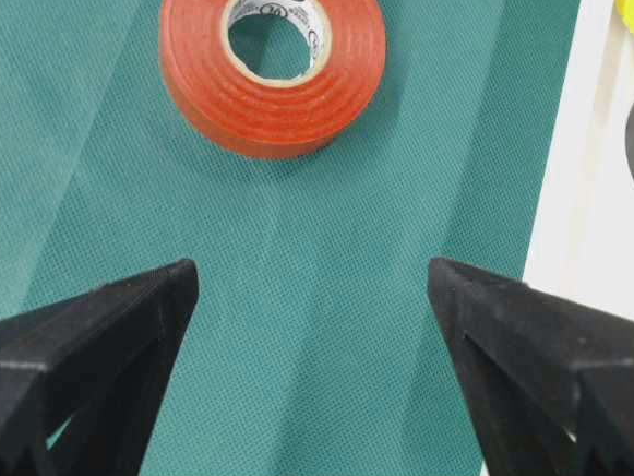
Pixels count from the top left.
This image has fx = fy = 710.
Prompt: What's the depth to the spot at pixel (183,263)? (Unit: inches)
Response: 5.8

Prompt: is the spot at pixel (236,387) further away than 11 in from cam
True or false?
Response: false

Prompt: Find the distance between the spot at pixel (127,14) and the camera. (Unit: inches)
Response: 9.3

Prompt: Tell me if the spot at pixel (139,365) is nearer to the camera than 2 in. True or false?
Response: false

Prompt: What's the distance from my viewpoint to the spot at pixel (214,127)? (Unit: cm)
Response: 22.0

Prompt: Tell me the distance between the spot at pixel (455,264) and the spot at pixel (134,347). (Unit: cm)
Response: 6.5

